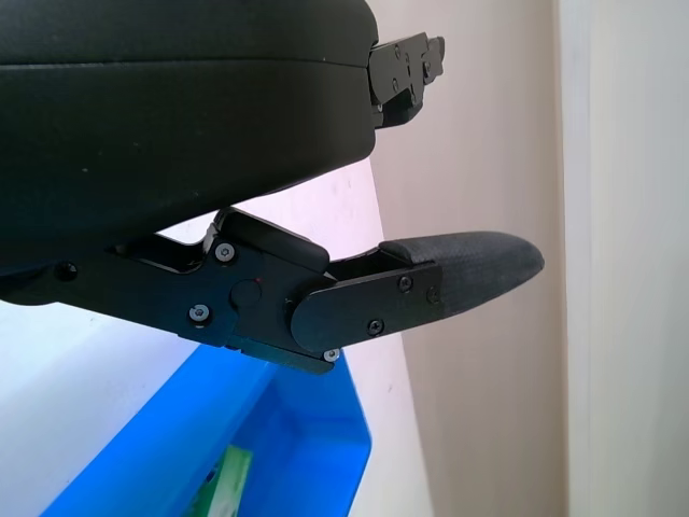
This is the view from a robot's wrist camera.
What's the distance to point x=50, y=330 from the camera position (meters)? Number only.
0.191

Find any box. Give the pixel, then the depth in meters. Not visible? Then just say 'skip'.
x=221, y=488, 0.243 m

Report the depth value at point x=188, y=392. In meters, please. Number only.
0.237

